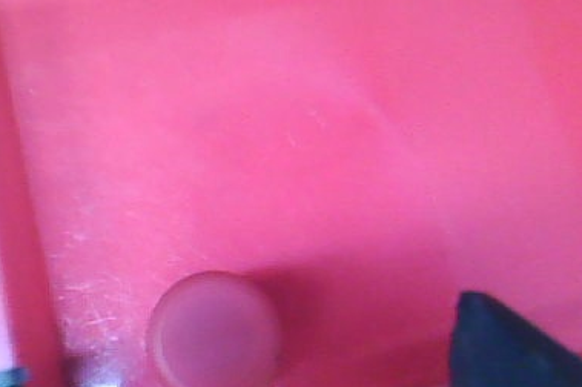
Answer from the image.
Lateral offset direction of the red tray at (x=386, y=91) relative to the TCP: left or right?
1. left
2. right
2. right
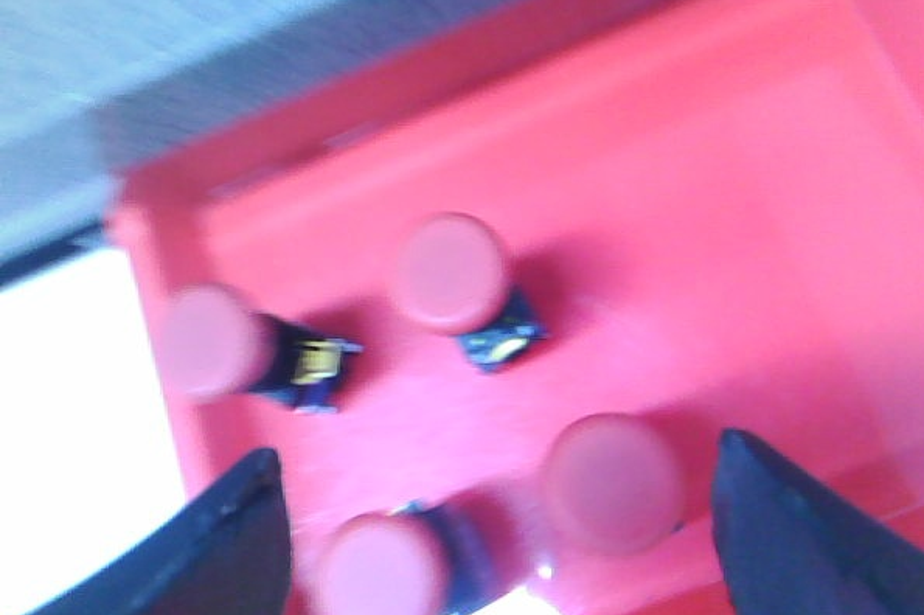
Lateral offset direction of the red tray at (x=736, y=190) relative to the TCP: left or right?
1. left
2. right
2. right
